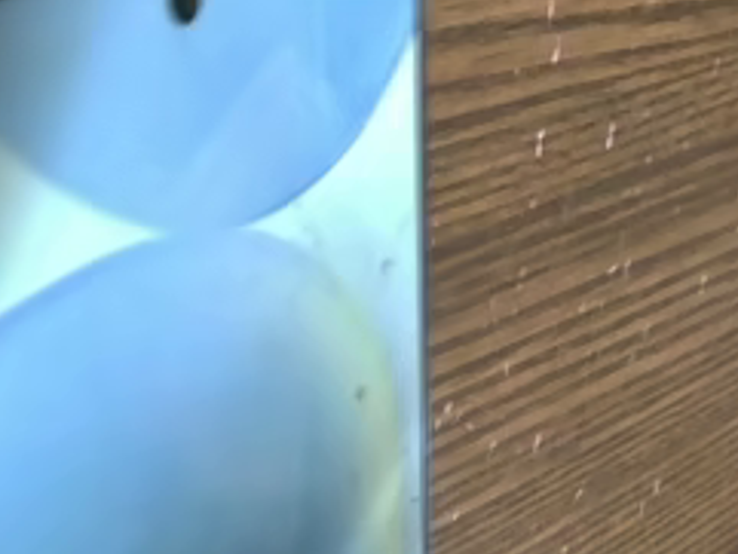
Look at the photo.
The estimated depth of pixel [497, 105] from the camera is 11 centimeters.
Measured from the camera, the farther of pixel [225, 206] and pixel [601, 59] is pixel [601, 59].
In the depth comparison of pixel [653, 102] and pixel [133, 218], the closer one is pixel [133, 218].
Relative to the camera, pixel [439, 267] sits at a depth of 11 centimeters.
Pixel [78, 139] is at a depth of 7 centimeters.
